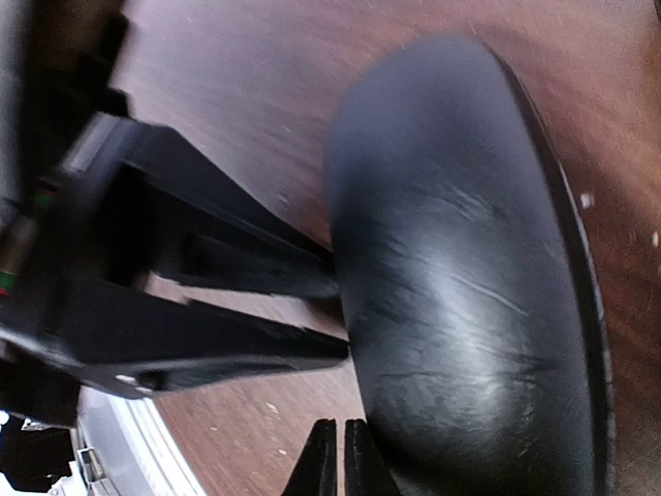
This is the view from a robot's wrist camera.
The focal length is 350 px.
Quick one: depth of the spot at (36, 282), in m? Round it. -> 0.06
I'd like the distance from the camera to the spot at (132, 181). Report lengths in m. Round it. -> 0.09
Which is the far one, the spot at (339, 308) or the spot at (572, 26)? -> spot at (339, 308)
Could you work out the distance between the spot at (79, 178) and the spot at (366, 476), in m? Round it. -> 0.10
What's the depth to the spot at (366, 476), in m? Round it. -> 0.06
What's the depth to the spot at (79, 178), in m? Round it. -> 0.07
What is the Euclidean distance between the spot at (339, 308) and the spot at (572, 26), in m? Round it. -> 0.13
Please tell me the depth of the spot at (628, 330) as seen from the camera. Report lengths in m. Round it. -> 0.07
